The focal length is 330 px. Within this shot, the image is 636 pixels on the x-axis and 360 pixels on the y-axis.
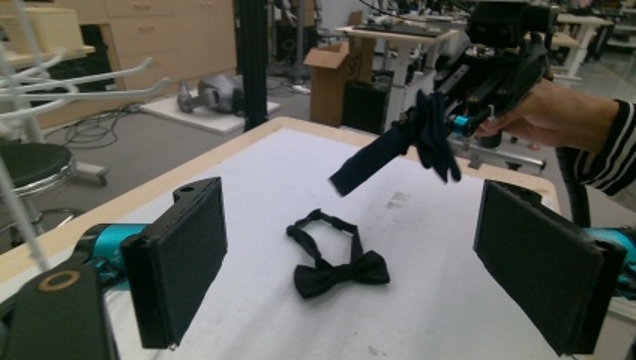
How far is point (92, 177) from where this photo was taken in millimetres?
1611

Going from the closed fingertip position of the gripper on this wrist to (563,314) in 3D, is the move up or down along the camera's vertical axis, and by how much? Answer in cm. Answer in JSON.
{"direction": "down", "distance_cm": 2.0}

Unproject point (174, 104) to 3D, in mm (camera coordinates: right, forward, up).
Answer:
(-1146, 2593, 603)

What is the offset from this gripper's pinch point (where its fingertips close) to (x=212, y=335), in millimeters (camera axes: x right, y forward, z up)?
(-101, 167, -128)

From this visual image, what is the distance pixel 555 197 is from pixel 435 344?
386 mm

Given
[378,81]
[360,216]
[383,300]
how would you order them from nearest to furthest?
[383,300] → [360,216] → [378,81]

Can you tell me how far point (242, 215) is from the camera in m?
0.428

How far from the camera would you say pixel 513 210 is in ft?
0.271

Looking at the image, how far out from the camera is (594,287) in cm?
5.9

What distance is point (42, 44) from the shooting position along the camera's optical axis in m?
1.214

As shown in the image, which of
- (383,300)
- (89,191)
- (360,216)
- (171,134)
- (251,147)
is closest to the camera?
(383,300)

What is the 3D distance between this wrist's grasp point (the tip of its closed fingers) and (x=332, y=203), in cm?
35.1

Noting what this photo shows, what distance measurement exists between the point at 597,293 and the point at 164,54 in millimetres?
3163

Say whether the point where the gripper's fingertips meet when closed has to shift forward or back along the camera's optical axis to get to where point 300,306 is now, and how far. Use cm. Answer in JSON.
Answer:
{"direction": "forward", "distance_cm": 19.7}

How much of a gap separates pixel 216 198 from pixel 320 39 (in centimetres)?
387.7

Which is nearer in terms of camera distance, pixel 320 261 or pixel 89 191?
pixel 320 261

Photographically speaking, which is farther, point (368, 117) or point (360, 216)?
point (368, 117)

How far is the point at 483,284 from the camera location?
1.137 ft

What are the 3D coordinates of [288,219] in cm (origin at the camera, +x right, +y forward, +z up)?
(-3.8, 42.5, -5.2)

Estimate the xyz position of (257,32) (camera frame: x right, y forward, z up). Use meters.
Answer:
(-0.250, 1.328, 0.604)

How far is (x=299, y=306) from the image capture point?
1.020ft

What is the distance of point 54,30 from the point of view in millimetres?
1243

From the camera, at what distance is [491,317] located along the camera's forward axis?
0.311 m

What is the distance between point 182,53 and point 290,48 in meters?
1.191

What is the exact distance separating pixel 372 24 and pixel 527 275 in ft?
7.354

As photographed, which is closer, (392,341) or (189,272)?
(189,272)

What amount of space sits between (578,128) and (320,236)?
0.285m
